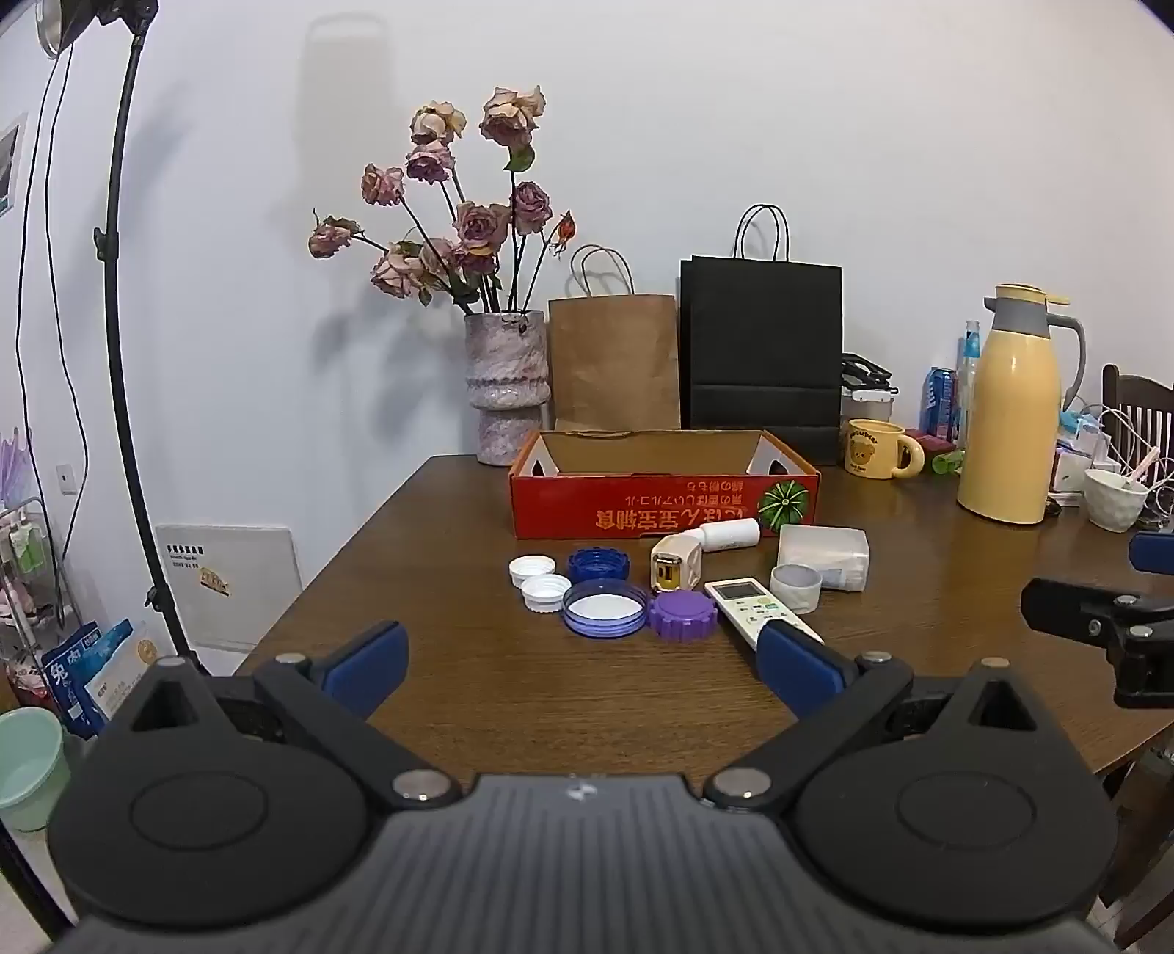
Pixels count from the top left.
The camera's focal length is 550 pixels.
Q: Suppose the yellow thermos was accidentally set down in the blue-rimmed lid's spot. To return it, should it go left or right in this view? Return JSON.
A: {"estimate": "right"}
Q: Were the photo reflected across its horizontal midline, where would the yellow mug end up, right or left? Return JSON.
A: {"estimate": "right"}
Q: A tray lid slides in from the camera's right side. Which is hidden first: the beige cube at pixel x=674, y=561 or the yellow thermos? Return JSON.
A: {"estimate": "the yellow thermos"}
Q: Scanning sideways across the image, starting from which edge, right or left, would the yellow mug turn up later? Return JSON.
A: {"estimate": "left"}
